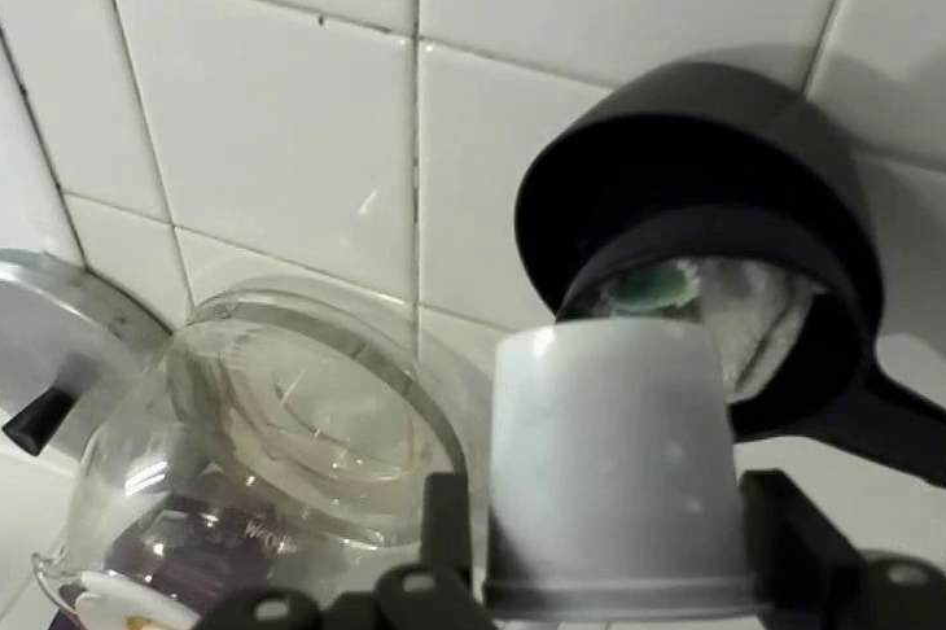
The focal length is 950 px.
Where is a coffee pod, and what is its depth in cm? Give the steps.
Position in the image: (616, 442)
Edges: (616, 316), (623, 620)
Apparent size = √((623 - 616)² + (620 - 316)²) = 304 px
Actual size ≈ 5.2 cm
Distance = focal length × actual size / apparent size = 950 × 5.2 / 304 = 16.2 cm
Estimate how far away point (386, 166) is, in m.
0.331
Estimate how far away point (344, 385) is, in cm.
41.5
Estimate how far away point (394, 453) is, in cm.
45.1
